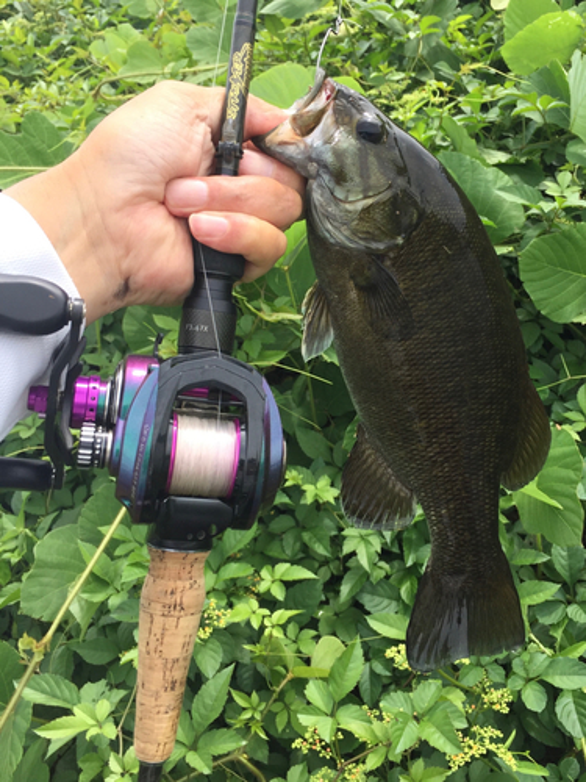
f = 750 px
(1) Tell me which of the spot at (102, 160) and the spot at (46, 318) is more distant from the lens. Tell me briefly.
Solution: The spot at (102, 160), by depth.
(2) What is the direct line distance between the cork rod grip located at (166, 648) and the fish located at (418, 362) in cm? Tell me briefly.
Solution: Straight line: 22.2 centimeters.
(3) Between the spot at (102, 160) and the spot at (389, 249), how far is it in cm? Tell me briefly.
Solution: Best guess: 19.7 centimeters.
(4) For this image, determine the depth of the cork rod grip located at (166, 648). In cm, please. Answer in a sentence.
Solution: The depth is 43.8 centimeters.
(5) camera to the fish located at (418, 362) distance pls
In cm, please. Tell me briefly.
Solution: About 44.2 centimeters from the camera.
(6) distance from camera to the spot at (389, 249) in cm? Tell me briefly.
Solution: 43.8 centimeters.
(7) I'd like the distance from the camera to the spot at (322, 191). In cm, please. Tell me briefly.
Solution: Somewhere near 44.7 centimeters.
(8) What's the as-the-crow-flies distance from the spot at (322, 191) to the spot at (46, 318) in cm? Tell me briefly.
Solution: About 17.5 centimeters apart.
